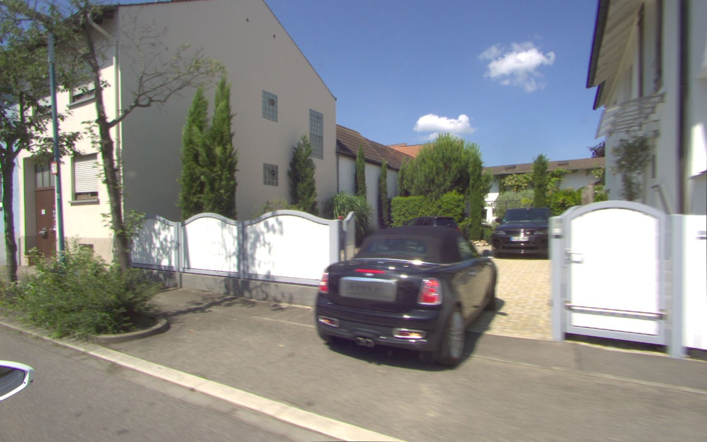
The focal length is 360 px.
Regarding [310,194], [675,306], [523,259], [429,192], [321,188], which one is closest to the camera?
[675,306]

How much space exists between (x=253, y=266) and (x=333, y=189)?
1037 cm

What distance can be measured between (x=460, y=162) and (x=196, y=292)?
16232 mm

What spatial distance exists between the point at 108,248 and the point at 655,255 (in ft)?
38.0

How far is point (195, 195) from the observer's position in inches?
380

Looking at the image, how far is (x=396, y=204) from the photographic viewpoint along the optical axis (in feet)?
68.1

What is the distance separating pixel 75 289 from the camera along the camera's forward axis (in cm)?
537

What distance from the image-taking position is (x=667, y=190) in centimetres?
665

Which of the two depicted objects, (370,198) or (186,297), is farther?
(370,198)

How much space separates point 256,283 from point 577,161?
99.7 feet

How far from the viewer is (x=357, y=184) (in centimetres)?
1825

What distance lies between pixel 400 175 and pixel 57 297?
18.8m

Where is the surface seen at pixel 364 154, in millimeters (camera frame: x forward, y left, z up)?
(18346, -531, 3574)

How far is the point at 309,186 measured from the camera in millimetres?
14384

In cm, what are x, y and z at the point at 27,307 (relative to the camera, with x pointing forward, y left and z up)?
(537, 486, -113)

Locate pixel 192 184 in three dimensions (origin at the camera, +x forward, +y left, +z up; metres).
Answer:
(9.67, 4.31, 1.11)

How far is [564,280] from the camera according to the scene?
4.32 metres

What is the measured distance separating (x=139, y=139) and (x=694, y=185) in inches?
461

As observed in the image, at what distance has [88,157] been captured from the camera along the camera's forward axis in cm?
1047

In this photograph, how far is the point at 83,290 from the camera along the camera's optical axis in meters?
5.34

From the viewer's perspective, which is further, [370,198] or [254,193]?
[370,198]

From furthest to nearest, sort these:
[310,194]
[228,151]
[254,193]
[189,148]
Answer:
[310,194], [254,193], [189,148], [228,151]

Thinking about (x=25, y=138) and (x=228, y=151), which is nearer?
(x=25, y=138)
